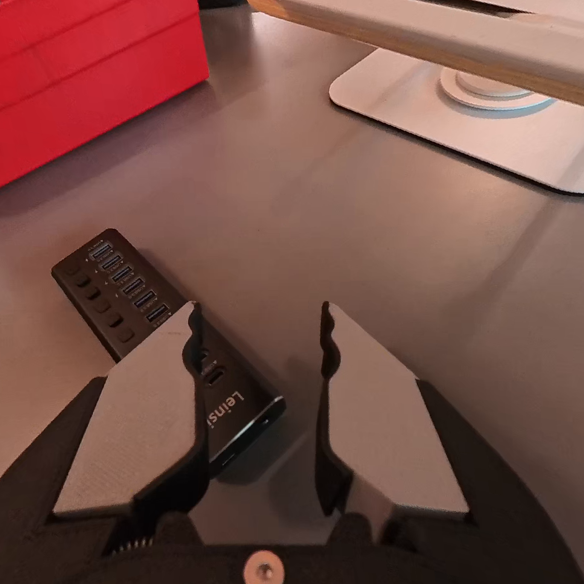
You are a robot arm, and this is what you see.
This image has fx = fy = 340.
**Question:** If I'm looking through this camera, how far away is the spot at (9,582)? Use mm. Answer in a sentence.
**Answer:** The spot at (9,582) is at a depth of 42 mm.

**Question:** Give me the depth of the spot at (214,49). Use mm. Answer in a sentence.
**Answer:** Relative to the camera, the spot at (214,49) sits at a depth of 410 mm.

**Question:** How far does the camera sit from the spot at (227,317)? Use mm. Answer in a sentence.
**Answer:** Along the camera's viewing axis, the spot at (227,317) is 204 mm out.

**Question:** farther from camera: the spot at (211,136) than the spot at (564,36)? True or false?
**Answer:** true

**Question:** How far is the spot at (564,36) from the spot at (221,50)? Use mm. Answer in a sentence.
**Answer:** The spot at (221,50) lies at a distance from the spot at (564,36) of about 350 mm.

